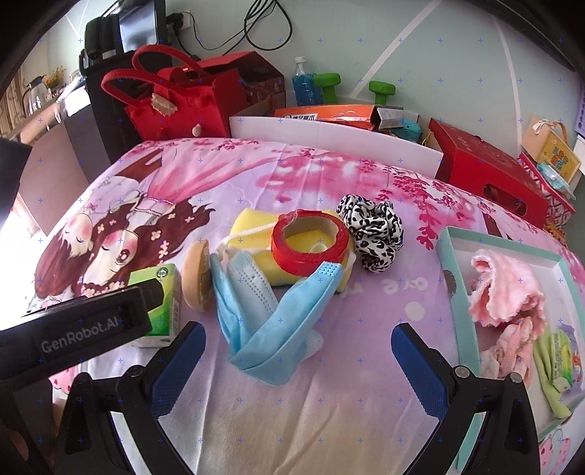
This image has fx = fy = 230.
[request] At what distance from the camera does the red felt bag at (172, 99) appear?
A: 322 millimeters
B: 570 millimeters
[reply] A: 322 millimeters
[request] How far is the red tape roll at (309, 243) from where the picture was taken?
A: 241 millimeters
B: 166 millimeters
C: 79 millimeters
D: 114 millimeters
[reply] B: 166 millimeters
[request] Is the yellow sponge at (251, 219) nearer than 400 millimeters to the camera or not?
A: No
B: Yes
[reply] B: Yes
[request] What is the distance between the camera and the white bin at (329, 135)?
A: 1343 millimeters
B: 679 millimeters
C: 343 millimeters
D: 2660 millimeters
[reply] C: 343 millimeters
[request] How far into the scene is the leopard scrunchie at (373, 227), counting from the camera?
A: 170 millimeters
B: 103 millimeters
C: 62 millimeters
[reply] A: 170 millimeters
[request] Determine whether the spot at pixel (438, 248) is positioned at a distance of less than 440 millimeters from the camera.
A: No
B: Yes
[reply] B: Yes
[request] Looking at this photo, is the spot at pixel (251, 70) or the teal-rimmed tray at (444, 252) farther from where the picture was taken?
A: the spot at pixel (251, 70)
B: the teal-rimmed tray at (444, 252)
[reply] A: the spot at pixel (251, 70)
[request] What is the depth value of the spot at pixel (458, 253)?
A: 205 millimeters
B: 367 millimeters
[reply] A: 205 millimeters
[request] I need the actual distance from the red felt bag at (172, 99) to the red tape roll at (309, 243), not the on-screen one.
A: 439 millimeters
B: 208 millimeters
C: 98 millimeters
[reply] A: 439 millimeters
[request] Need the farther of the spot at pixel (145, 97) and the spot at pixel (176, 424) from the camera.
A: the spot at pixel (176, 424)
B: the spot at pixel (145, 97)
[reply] B: the spot at pixel (145, 97)
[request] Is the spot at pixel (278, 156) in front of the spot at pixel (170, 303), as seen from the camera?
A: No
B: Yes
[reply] A: No
